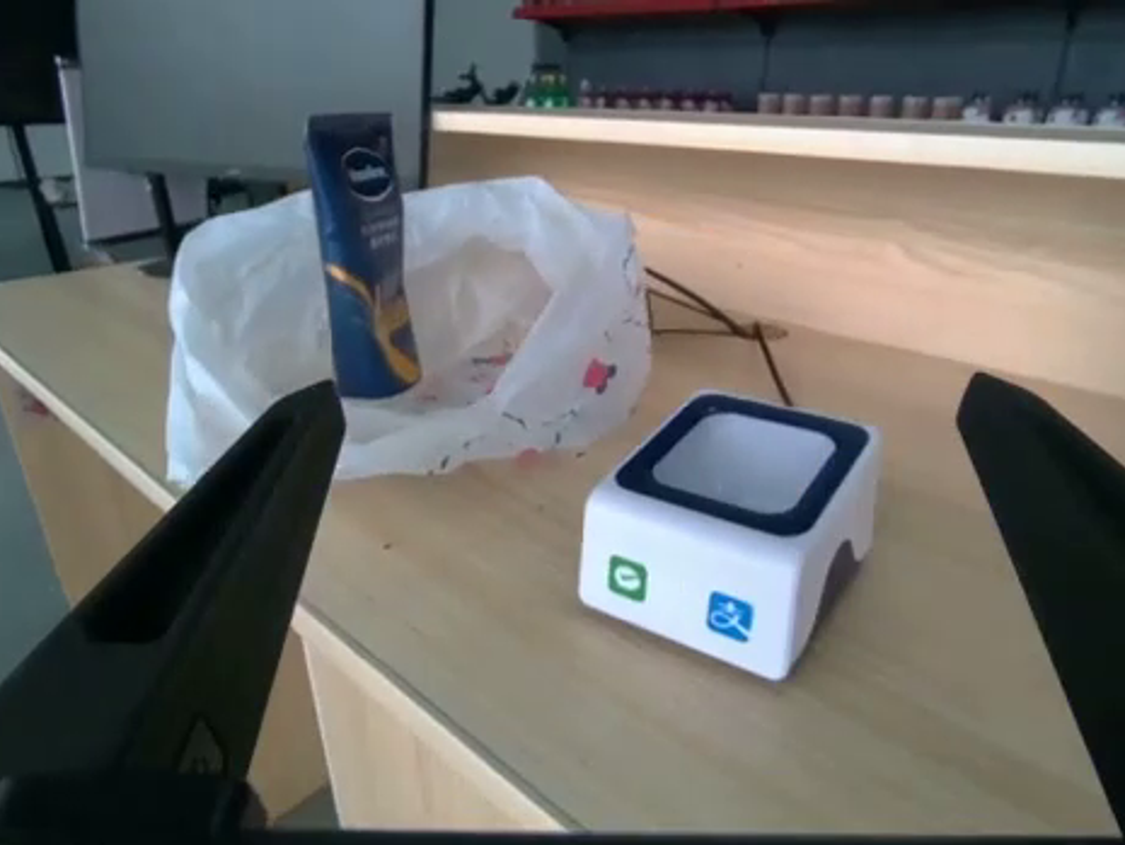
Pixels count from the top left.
Of right or left, which half of the picture lacks the blue tube?

right

Would a gripper entering from the left border of the photo reach the blue tube sooner than one entering from the right border?

yes

